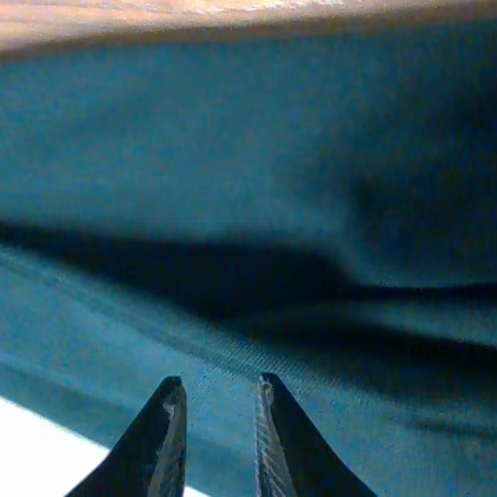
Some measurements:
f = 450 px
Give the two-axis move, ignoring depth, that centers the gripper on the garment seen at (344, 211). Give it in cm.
3.4 cm right and 2.9 cm up
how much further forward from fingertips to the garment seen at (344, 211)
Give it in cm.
4.3 cm
